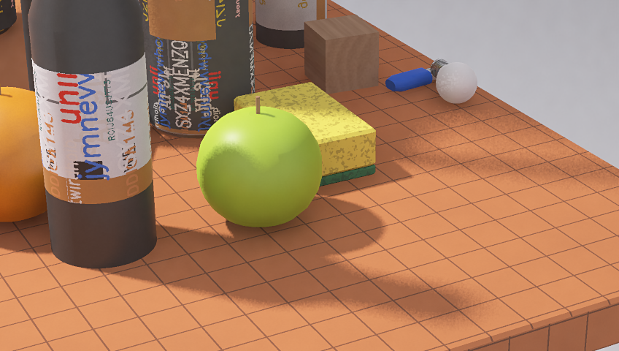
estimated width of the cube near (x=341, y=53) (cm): 6
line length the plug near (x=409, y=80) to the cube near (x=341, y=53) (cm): 5
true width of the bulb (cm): 3
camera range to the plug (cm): 101
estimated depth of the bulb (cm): 98
